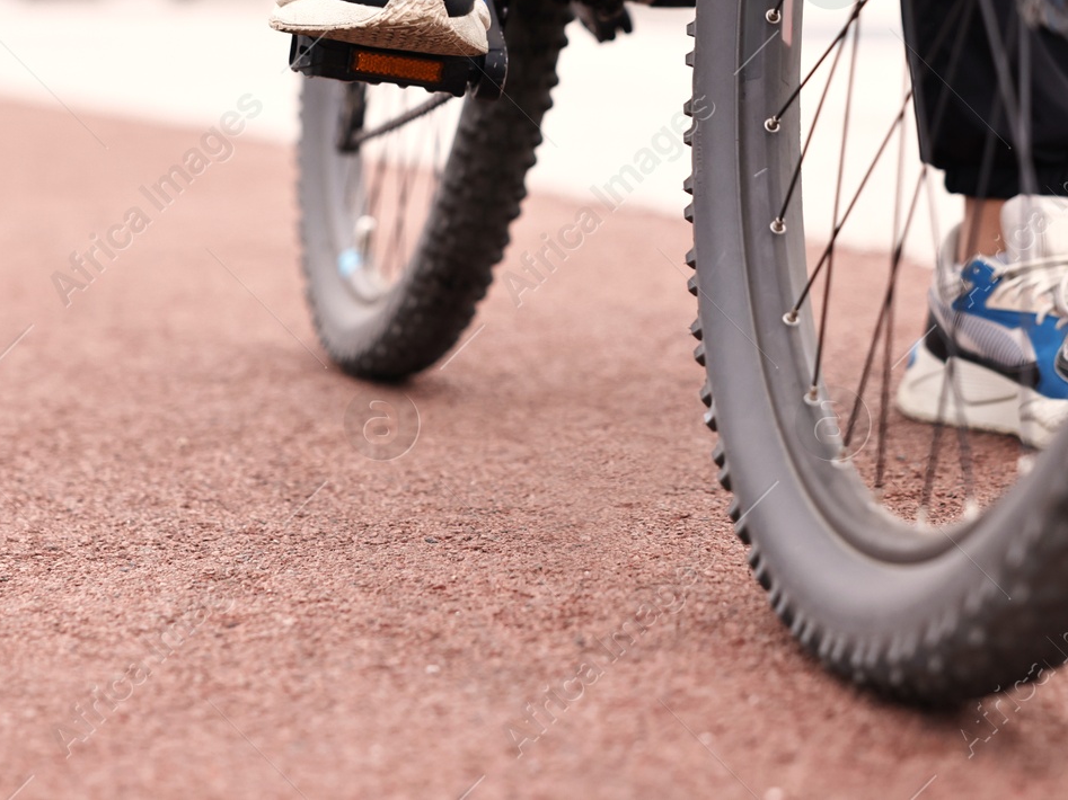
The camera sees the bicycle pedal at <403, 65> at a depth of 1.24 m.
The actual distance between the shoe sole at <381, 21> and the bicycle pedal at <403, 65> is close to 0.04 m.
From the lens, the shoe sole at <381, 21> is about 1.21 m away.
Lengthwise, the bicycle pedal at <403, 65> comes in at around 0.11 m.
